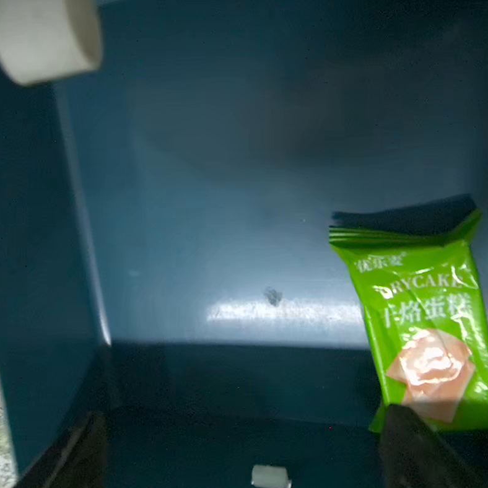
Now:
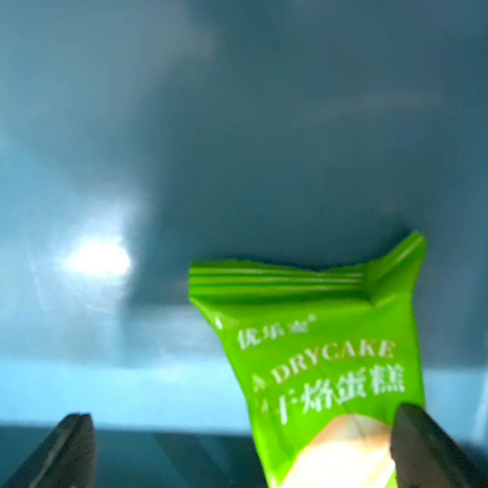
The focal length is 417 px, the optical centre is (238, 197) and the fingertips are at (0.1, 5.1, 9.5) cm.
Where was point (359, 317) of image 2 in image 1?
[435, 255]
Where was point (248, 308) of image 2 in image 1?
[363, 248]
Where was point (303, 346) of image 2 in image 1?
[400, 276]
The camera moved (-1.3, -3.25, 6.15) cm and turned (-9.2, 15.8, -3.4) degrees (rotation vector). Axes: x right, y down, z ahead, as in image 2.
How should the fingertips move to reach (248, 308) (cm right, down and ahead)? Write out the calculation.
Match in image 1: (363, 248)
Lens distortion: small
With the camera's turn undone = (363, 248) rotated by (9.2, -15.8, 3.4) degrees = (243, 183)
Parallax in y = 183 - 308 = -125 px
Pixels from centre = 183 - 197 = -14 px
Depth = (focal length × move down - pixels from centre × move ahead) / parallax = (417 × (-3.25) - (-14) × 6.15) / (-125) = (-1355.25 - (-86.1)) / (-125) = -1269.15 / (-125) = 10.2 cm
Right of the camera ≈ 0.2 cm
Down from the camera ≈ 2.5 cm
From the fingertips = (right, down, depth) - fingertips = (0.2, 2.5, 10.2) - (0.1, 5.1, 9.5) = (0.1, -2.6, 0.7) cm
Between the fingers? no
